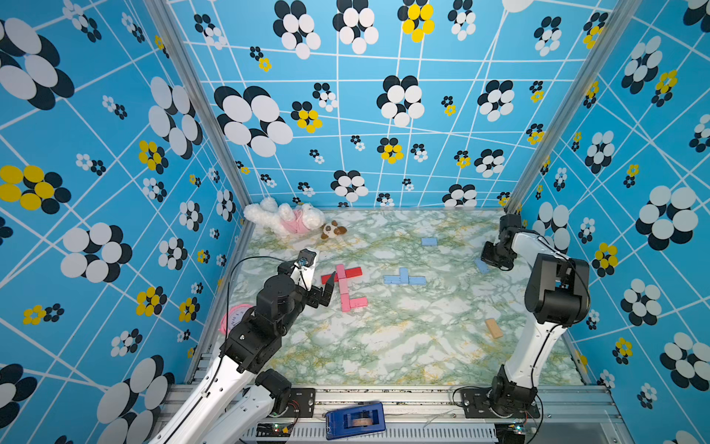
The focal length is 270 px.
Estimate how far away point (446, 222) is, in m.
1.182
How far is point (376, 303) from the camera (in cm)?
94.6
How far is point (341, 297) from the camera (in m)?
0.944
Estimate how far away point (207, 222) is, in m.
0.957
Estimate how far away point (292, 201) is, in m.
1.236
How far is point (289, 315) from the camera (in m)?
0.555
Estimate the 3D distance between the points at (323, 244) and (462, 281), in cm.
55.2
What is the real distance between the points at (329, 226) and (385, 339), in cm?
49.4
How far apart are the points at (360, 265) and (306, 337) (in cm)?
32.0
